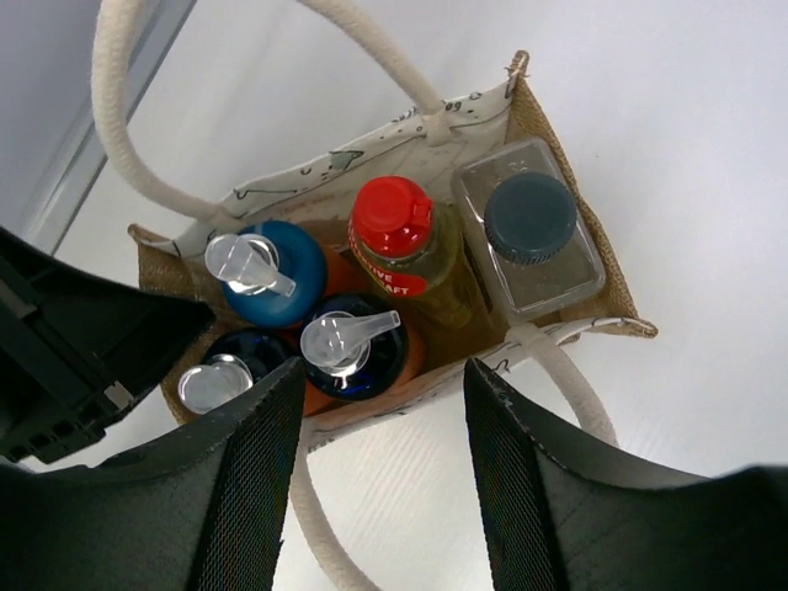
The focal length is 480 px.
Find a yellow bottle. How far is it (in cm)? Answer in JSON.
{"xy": [406, 237], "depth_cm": 17.6}
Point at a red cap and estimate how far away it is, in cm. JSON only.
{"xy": [392, 209], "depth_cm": 16.8}
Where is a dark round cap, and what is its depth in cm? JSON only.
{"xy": [532, 209], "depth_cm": 18.4}
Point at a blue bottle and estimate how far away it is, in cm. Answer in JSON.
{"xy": [272, 267], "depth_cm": 20.8}
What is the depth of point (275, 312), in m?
0.237
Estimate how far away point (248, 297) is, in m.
0.235
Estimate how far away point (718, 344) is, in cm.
33.4
